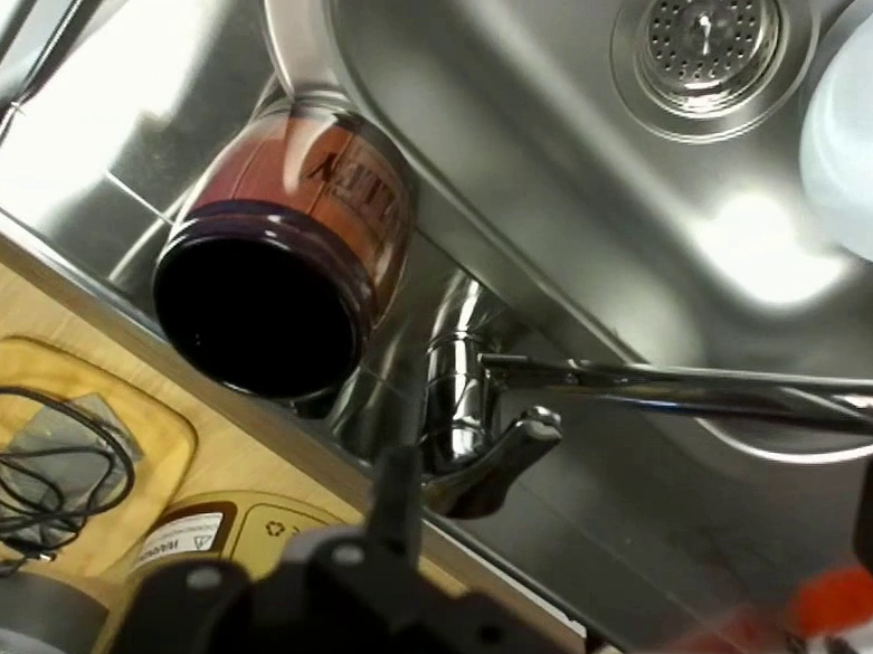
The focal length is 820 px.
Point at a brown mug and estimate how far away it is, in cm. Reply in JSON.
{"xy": [282, 258], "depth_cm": 30.9}
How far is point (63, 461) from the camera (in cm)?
47.9
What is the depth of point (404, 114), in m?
0.399
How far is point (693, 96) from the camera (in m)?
0.493
